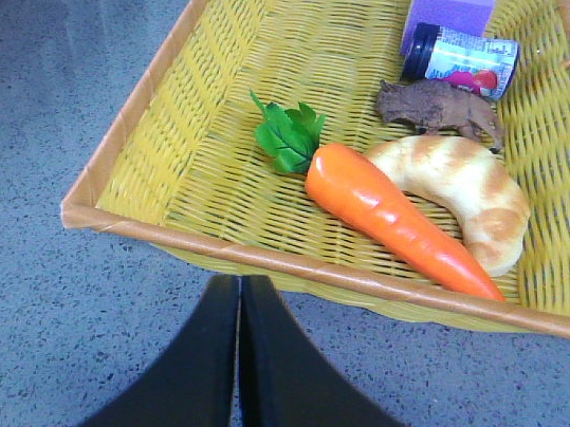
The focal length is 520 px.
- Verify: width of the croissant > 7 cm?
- no
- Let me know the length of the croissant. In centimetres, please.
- 9.3 cm
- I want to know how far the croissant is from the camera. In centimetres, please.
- 31.8 cm
